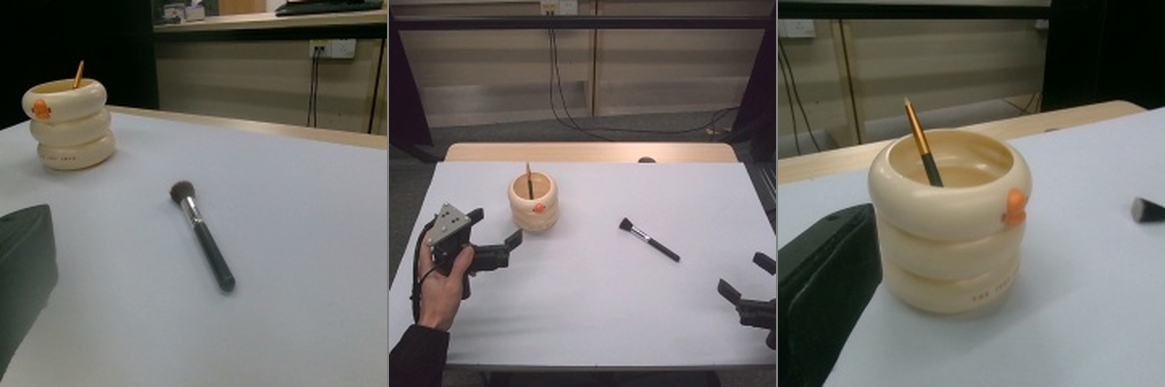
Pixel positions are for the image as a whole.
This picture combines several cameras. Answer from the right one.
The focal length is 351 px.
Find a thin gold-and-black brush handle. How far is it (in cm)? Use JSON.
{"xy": [924, 142], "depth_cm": 23.9}
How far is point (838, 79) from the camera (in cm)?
132.2
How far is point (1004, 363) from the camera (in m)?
0.215
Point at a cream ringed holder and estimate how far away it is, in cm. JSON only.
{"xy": [949, 216], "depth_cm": 19.0}
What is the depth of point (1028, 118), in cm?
60.0
